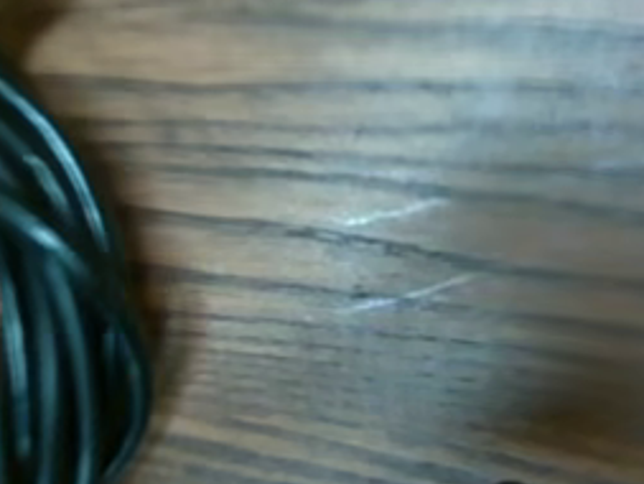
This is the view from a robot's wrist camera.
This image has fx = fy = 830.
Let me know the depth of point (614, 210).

It's roughly 5.0 in from the lens.

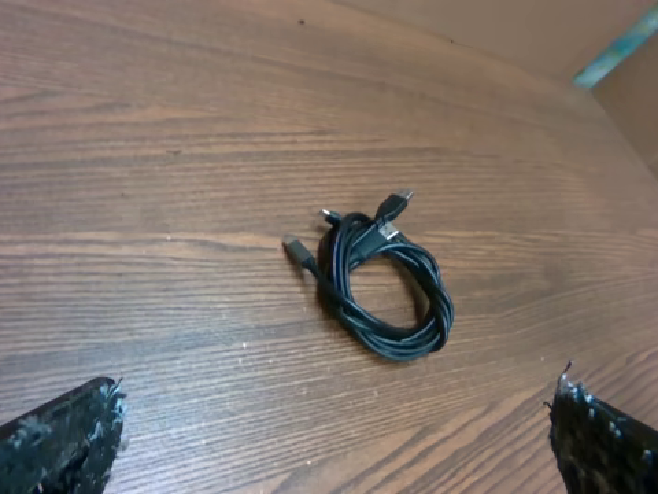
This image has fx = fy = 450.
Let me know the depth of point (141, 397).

It's roughly 9.6 in from the lens.

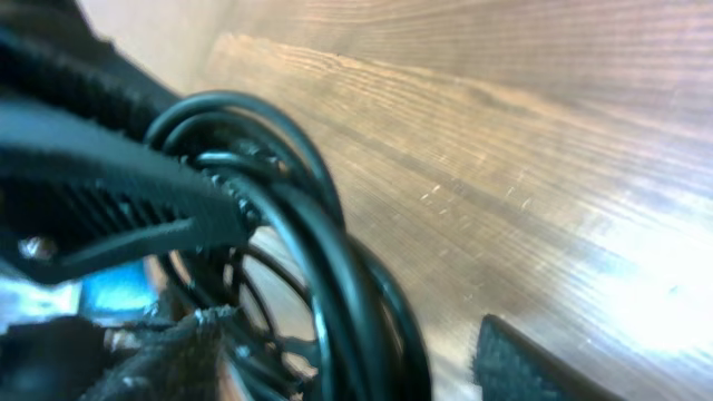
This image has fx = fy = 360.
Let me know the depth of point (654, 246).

It's roughly 6.7 in from the lens.

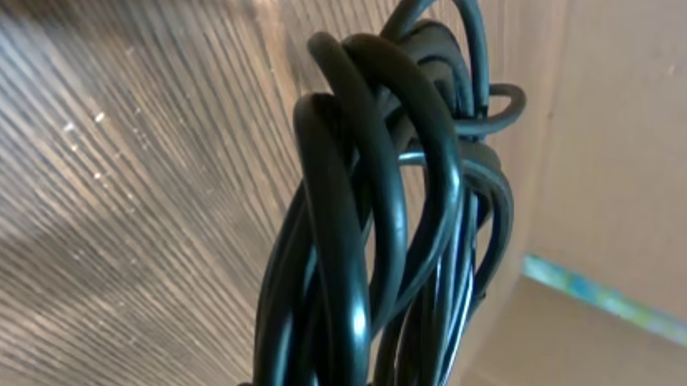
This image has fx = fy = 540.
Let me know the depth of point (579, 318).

It's roughly 39.9 in from the lens.

